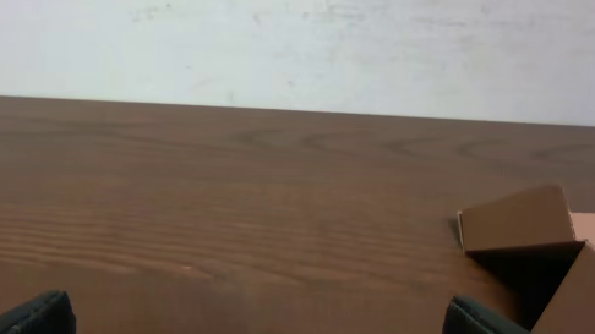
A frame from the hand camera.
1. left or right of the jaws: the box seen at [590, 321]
Right, no doubt.
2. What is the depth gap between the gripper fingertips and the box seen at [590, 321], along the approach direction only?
84 millimetres in the pointing direction.
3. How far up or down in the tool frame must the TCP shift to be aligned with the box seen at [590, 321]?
Move the gripper 90 millimetres down.
